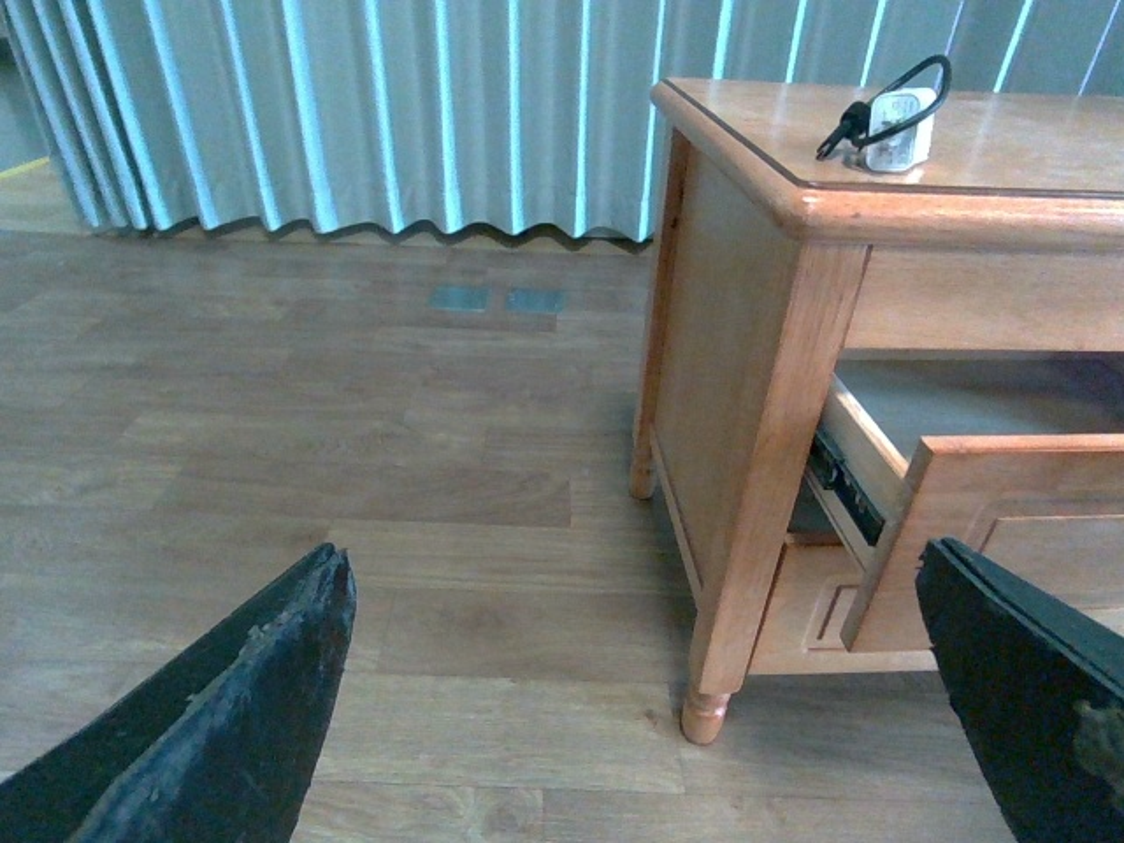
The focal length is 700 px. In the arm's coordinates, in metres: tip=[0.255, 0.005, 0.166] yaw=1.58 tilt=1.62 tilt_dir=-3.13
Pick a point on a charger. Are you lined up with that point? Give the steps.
Charger: at (896, 132)
Spot straight below the gripper: below the picture
Gap right in the picture ≈ 0.159 m
Gap up in the picture ≈ 0.300 m
Picture right, in the arm's axes = (cos(yaw), sin(yaw)) = (cos(1.58), sin(1.58)) = (-0.009, 1.000)
Picture up, in the arm's axes = (-sin(yaw), cos(yaw)) = (-1.000, -0.009)
Move = gap right * picture right + gap up * picture up = 0.159 * (-0.009, 1.000) + 0.300 * (-1.000, -0.009) = (-0.301, 0.156) m
Goal = tip + move = (0.255, 0.005) + (-0.301, 0.156) = (-0.046, 0.161) m
Distance to move = sqrt((-0.301)^2 + 0.156^2) = 0.339 m
Lined up (within 0.02 m)? 0.339 >= 0.02, so no
